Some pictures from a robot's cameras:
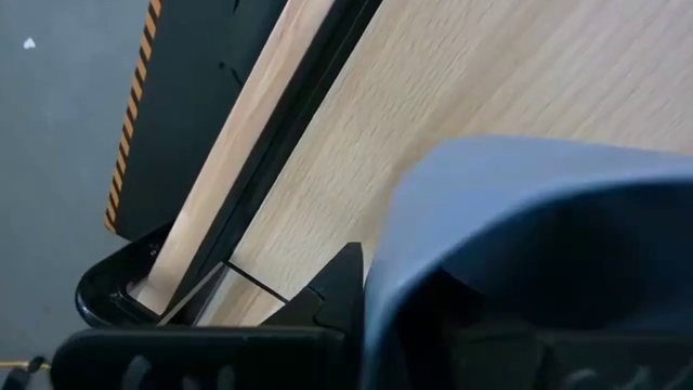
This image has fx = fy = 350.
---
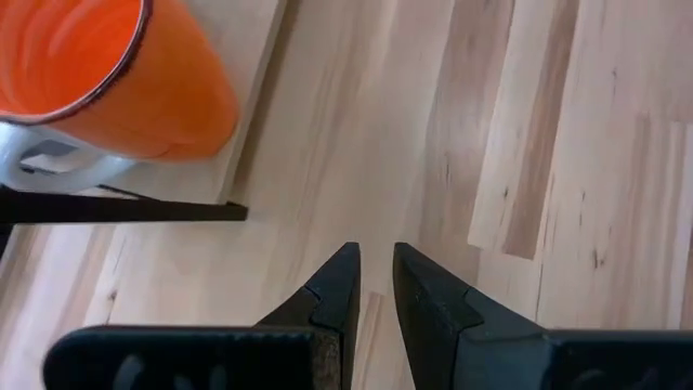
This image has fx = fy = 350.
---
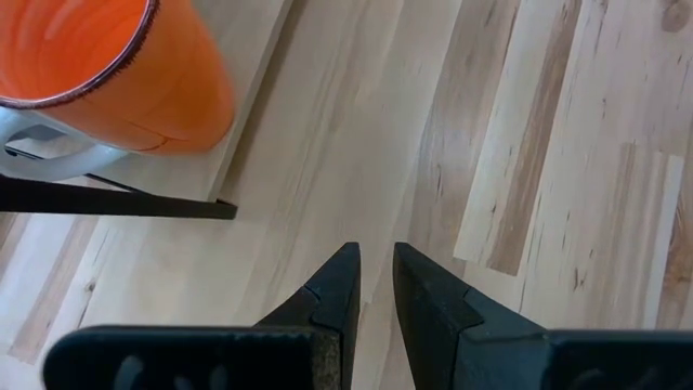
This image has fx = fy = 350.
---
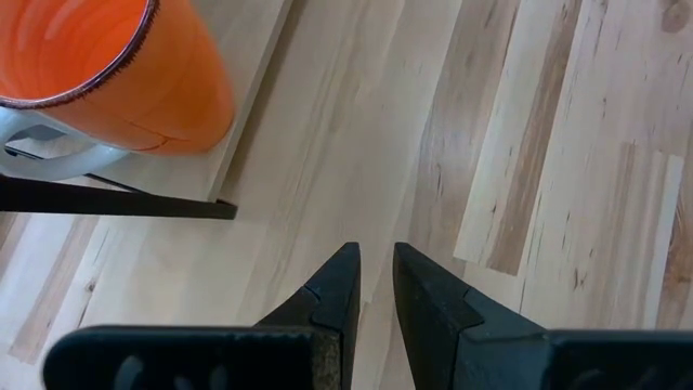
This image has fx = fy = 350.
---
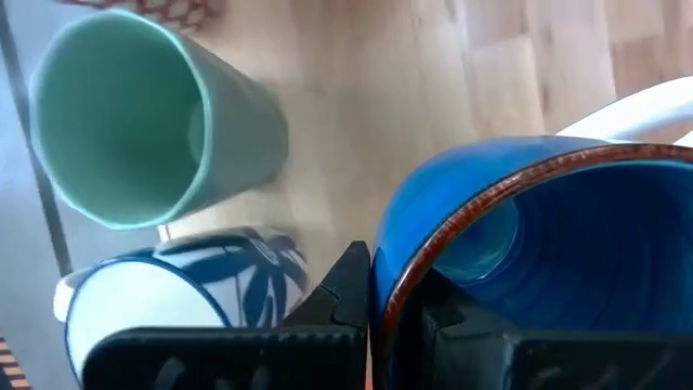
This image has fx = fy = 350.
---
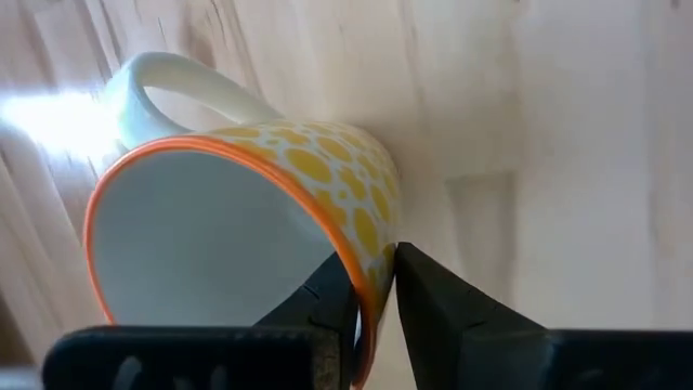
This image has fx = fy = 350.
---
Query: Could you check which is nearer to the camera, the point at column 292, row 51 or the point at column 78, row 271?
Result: the point at column 292, row 51
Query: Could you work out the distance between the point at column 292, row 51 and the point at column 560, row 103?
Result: about 12.6 centimetres
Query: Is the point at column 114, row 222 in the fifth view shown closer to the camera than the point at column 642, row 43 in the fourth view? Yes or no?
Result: yes
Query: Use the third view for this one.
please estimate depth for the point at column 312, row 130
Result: about 26.8 centimetres
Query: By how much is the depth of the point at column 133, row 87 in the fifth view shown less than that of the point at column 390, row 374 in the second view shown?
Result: 6.6 centimetres
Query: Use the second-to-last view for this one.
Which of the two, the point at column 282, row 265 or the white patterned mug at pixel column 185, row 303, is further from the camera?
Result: the point at column 282, row 265
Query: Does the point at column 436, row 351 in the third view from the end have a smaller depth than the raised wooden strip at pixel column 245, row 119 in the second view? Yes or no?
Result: yes
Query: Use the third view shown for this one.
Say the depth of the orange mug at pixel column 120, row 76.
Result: about 12.8 centimetres
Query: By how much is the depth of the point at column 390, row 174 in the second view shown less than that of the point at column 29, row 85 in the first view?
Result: 79.4 centimetres
